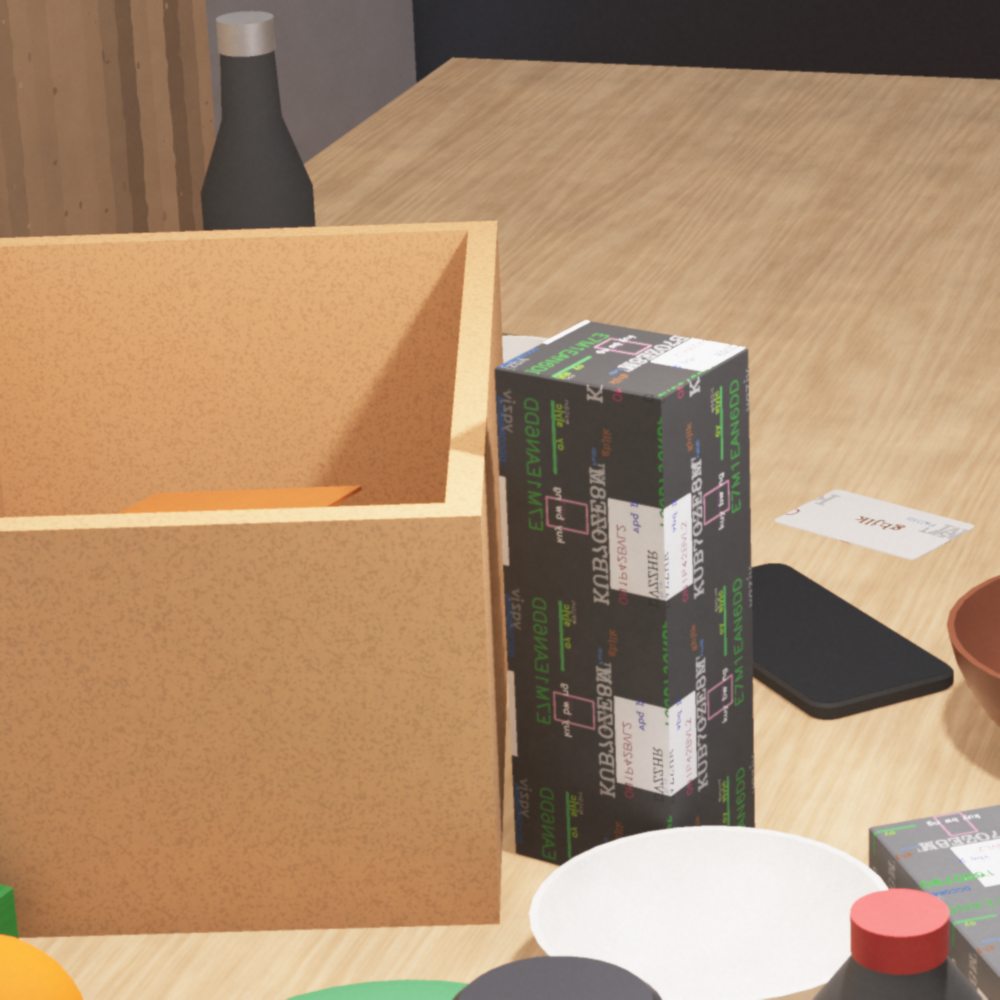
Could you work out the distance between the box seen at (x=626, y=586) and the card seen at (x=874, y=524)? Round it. Around 0.4 m
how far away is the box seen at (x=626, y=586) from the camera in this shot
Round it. Around 1.2 m
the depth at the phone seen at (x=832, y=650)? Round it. Around 1.5 m
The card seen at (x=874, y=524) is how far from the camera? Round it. Around 1.6 m
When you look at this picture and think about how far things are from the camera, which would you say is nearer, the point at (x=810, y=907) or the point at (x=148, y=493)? The point at (x=810, y=907)
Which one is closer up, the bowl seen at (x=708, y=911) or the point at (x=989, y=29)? The bowl seen at (x=708, y=911)
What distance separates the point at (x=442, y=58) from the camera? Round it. Around 4.7 m
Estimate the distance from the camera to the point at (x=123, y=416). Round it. Around 1.6 m
